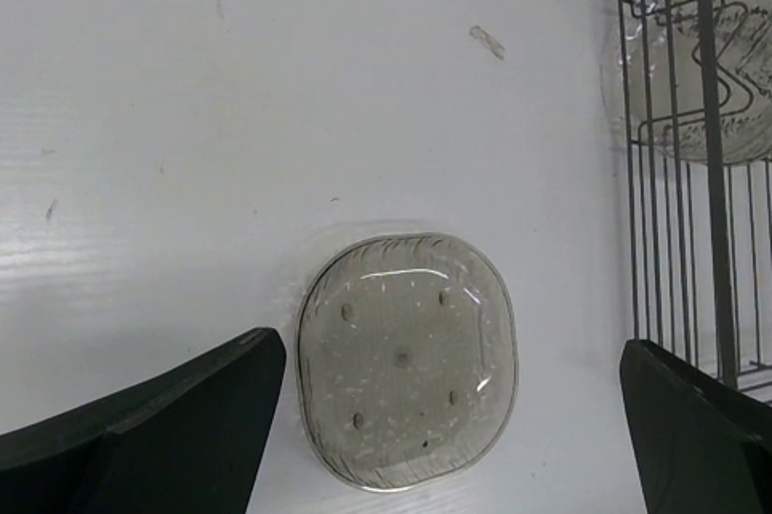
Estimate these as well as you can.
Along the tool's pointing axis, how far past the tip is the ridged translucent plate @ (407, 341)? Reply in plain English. Only counting the approach direction, the ridged translucent plate @ (407, 341) is forward of the fingertip plane by 13 cm.
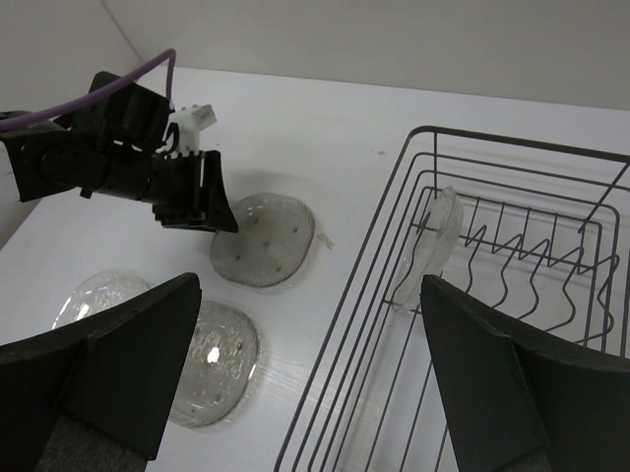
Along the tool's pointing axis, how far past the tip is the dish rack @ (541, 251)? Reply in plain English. Only counting the approach direction, the dish rack @ (541, 251) is forward of the fingertip plane by 20 cm.
